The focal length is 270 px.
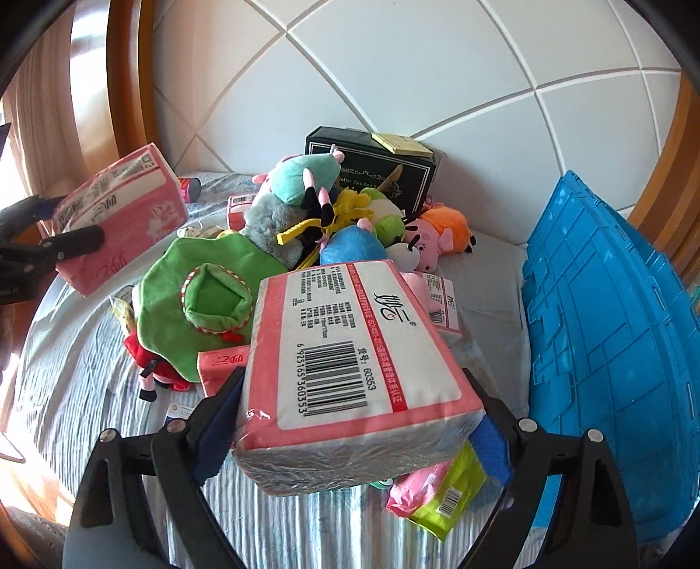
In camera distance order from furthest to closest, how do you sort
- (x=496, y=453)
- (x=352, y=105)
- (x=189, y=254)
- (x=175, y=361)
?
1. (x=352, y=105)
2. (x=189, y=254)
3. (x=175, y=361)
4. (x=496, y=453)

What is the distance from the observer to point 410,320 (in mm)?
115

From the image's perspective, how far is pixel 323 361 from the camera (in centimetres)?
9.7

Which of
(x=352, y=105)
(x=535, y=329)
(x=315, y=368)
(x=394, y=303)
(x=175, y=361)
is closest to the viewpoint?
(x=315, y=368)

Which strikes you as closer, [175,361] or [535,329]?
[175,361]

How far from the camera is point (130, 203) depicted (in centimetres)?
13.4

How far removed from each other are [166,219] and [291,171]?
0.242 meters

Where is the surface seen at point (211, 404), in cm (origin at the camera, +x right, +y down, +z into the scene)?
(-4.7, 3.7, 7.8)

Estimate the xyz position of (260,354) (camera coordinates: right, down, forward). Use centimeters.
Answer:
(-3.6, 2.3, 10.2)

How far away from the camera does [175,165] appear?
0.739 meters

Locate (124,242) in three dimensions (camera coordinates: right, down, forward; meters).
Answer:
(-0.167, -0.040, 0.145)

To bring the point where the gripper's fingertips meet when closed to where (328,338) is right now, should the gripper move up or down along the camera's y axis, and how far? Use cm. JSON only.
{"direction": "up", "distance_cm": 1.9}

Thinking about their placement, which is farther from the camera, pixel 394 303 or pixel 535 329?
pixel 535 329

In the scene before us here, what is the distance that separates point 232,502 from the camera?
9.48 inches

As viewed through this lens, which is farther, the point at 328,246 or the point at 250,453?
the point at 328,246

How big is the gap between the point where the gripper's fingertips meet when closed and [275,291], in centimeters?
5.8

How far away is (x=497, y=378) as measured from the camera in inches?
15.71

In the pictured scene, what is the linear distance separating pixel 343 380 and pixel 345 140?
0.543m

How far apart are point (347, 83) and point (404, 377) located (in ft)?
2.192

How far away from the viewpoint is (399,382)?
87 mm

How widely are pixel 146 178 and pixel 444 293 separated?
0.440 meters

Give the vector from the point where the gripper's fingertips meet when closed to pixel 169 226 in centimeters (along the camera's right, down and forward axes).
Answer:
(-14.2, -9.1, 4.2)

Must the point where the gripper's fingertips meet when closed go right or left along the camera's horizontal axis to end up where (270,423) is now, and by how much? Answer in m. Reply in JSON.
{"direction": "left", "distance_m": 0.026}

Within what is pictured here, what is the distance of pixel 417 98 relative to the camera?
48.8 cm

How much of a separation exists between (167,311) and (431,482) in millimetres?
383

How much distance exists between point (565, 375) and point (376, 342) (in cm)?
31.4

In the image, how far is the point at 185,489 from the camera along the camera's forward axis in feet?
0.144
